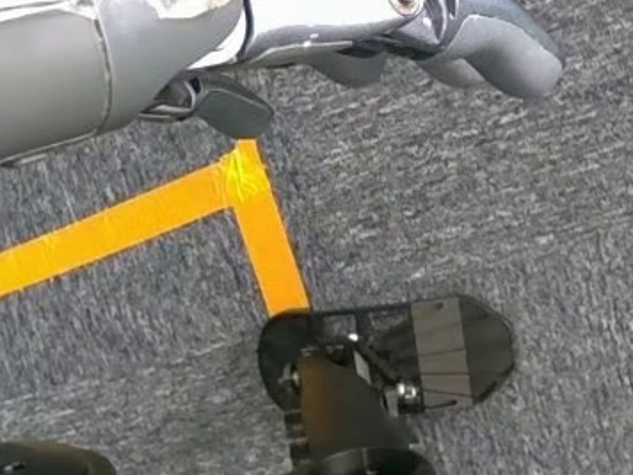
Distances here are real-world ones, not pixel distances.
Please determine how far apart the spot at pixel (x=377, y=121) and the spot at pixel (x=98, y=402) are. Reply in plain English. The real-world distance between the spot at pixel (x=377, y=121) and the spot at pixel (x=98, y=402) is approximately 14.4 in.
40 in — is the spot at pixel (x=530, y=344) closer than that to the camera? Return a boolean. true
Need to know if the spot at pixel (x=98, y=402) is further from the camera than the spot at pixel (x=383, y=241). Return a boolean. true
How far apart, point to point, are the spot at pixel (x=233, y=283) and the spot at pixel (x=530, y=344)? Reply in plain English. In the real scene, the spot at pixel (x=233, y=283) and the spot at pixel (x=530, y=344) are separated by 10.0 in, point to point.
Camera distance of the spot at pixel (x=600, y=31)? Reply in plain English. The scene depth at the spot at pixel (x=600, y=31) is 21.7 in.
